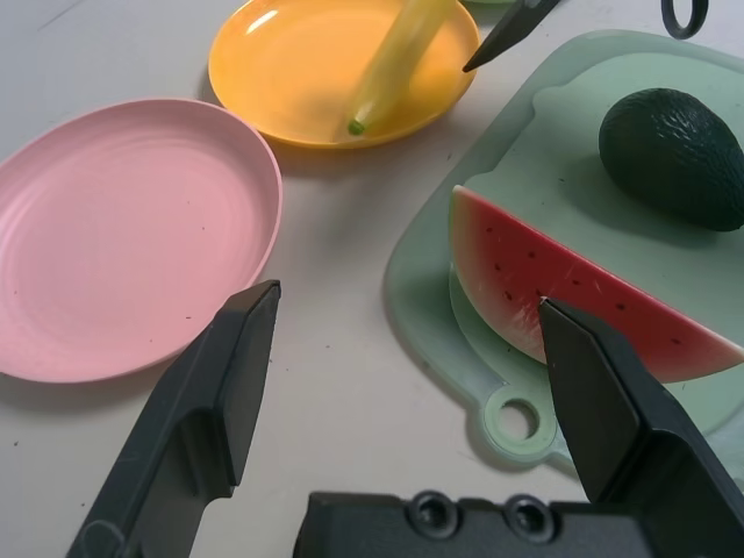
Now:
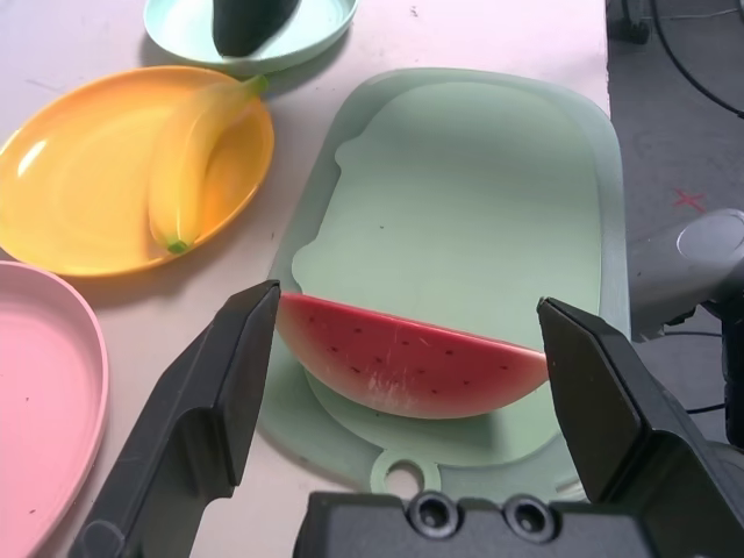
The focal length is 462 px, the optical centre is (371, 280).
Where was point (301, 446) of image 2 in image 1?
[425, 352]
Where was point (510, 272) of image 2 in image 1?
[686, 267]
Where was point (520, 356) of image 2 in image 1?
[699, 333]
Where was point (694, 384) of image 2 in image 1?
out of view
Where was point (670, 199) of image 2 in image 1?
out of view
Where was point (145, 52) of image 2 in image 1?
out of view
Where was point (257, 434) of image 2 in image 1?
[387, 327]
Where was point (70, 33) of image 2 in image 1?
out of view
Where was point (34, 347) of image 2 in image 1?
[220, 190]
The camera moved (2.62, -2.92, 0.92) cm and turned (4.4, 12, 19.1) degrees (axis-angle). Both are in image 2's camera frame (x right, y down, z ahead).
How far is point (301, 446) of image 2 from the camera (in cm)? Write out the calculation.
Same point in image 1: (425, 352)
Lens distortion: small
Without the rotation = (425, 352) rotated by (-4.4, -12, -19.1) degrees = (356, 382)
Shift in y = 382 - 446 = -64 px
Pixels from centre = 382 - 280 = 102 px
Depth = (focal length * move down - pixels from centre * move ahead) / shift = (462 * (-2.92) - 102 * 0.92) / (-64) = (-1349.04 - 93.84) / (-64) = -1442.88 / (-64) = 22.5 cm
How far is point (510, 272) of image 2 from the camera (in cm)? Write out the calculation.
Same point in image 1: (686, 267)
Lens distortion: small
Without the rotation = (686, 267) rotated by (-4.4, -12, -19.1) degrees = (547, 225)
Shift in y = 225 - 272 = -47 px
Pixels from centre = 225 - 280 = -55 px
Depth = (focal length * move down - pixels from centre * move ahead) / shift = (462 * (-2.92) - (-55) * 0.92) / (-47) = (-1349.04 - (-50.6)) / (-47) = -1298.44 / (-47) = 27.6 cm
